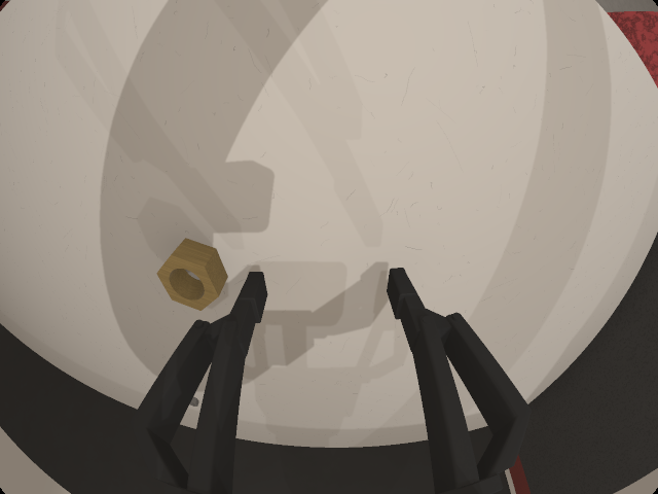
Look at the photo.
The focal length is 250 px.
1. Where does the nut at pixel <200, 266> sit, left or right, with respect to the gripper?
Left.
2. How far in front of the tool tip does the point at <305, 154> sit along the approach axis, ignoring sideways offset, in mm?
Approx. 14 mm.
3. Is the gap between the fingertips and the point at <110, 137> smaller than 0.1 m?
No.
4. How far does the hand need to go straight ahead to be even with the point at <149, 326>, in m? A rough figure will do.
Approx. 0.02 m.
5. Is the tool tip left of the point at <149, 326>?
No.
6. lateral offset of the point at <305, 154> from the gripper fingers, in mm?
Left 10 mm.
